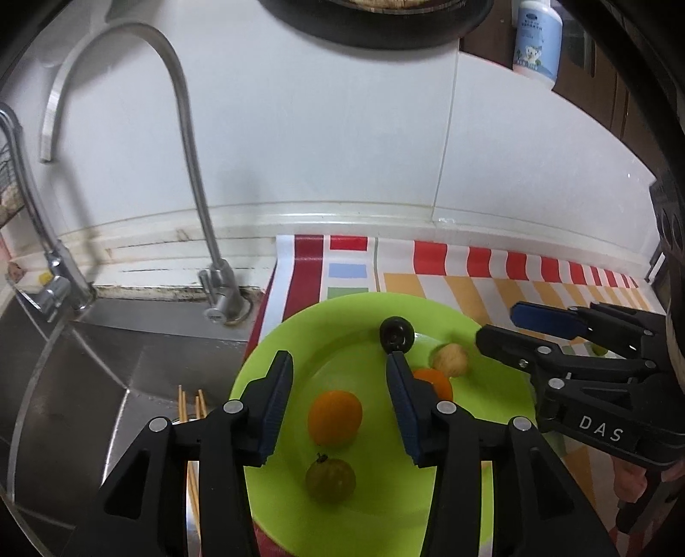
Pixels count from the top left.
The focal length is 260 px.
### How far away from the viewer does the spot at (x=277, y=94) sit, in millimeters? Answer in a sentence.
From the viewpoint of this photo, the spot at (x=277, y=94) is 195 mm away.

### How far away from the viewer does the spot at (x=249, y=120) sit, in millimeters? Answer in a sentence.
From the viewpoint of this photo, the spot at (x=249, y=120) is 211 mm away.

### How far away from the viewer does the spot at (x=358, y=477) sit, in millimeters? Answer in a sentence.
From the viewpoint of this photo, the spot at (x=358, y=477) is 135 mm away.

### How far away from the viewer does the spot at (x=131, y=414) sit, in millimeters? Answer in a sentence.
From the viewpoint of this photo, the spot at (x=131, y=414) is 167 mm away.

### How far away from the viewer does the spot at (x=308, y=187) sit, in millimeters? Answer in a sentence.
From the viewpoint of this photo, the spot at (x=308, y=187) is 268 mm away.

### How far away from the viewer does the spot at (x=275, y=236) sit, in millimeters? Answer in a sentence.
From the viewpoint of this photo, the spot at (x=275, y=236) is 289 mm away.

